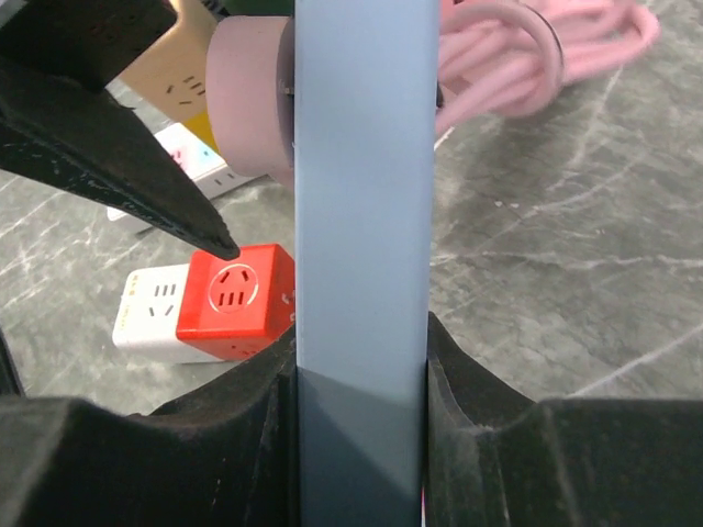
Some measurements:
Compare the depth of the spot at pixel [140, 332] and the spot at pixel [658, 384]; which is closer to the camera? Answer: spot at pixel [658, 384]
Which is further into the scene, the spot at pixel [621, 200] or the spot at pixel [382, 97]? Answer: spot at pixel [621, 200]
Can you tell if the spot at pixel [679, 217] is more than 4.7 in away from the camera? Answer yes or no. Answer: Yes.
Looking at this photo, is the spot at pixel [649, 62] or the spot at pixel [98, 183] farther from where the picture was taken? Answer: spot at pixel [649, 62]
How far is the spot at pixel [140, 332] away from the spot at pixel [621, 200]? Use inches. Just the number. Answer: 12.1
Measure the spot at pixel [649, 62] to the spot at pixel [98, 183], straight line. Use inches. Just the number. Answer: 13.0
